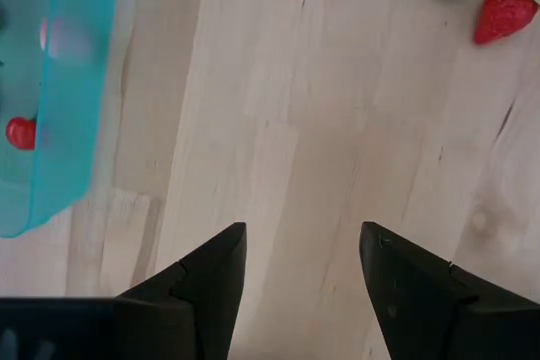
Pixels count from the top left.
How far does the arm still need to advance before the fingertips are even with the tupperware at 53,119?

around 11.1 cm

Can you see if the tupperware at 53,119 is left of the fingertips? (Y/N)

Y

